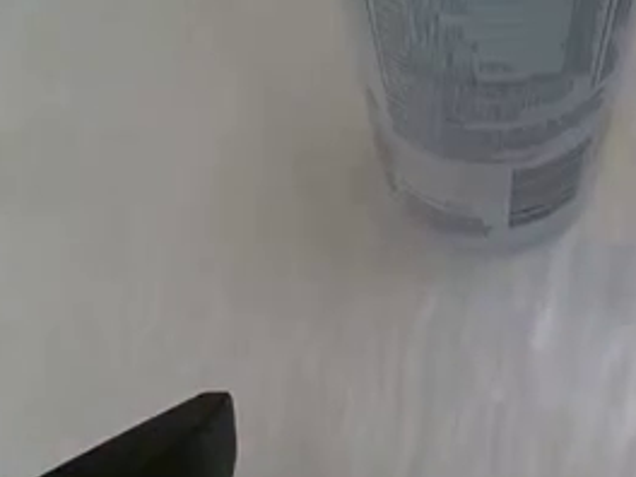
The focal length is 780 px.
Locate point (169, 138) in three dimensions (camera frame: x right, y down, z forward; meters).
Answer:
(-0.043, -0.029, 0.241)

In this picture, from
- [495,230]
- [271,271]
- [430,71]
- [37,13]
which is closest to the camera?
[430,71]

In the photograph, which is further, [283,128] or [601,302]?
[283,128]

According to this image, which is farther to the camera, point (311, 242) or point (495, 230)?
point (311, 242)

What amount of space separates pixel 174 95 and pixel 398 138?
0.328 feet

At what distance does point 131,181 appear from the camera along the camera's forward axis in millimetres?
237

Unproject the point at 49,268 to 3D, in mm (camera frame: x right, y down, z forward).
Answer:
(-74, 9, 230)

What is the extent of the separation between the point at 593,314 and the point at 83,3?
189 mm

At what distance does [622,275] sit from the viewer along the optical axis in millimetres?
196

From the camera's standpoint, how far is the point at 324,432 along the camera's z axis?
19.5 centimetres

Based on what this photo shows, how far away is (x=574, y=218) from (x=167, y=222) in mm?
113

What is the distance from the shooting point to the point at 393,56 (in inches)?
5.65

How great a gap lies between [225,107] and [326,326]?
7.7 cm

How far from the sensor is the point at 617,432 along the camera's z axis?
0.591 ft

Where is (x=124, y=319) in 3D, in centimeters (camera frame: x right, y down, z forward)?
(-5.2, 2.2, 21.9)

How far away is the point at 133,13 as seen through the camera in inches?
10.38

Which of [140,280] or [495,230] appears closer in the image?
[495,230]

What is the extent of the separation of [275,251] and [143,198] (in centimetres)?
4.4

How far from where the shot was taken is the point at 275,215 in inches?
8.79

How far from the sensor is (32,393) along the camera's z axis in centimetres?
21.5

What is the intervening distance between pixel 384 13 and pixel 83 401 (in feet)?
0.44

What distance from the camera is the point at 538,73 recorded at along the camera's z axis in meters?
0.14

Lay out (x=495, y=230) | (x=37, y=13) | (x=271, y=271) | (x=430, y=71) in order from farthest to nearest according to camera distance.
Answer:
1. (x=37, y=13)
2. (x=271, y=271)
3. (x=495, y=230)
4. (x=430, y=71)
